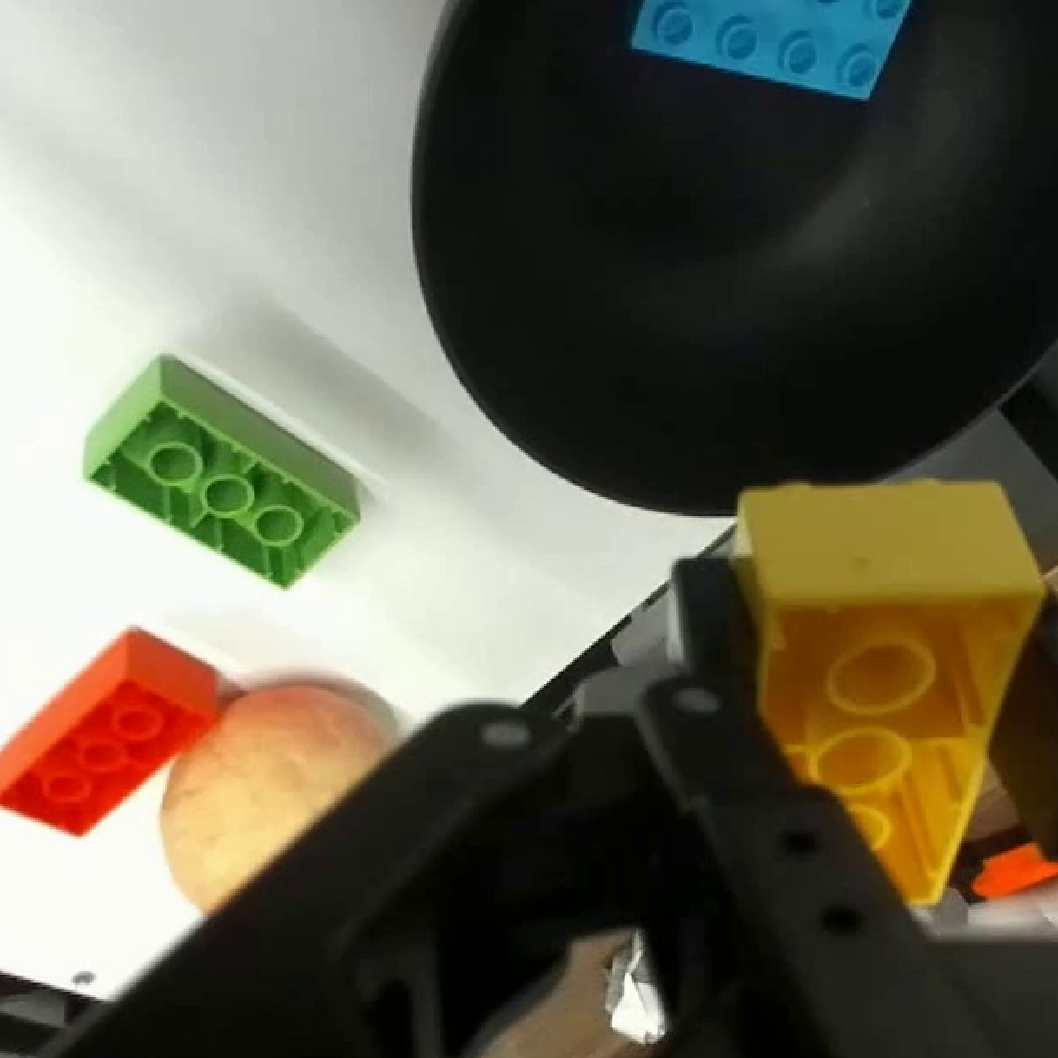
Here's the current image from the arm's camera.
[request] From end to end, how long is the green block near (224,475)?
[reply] about 6.7 cm
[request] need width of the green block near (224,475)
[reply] about 3.8 cm
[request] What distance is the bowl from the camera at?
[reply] about 34.5 cm
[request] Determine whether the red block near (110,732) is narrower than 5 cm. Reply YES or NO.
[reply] YES
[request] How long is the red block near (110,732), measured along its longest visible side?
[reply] about 7.0 cm
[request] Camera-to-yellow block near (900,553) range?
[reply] about 15.1 cm
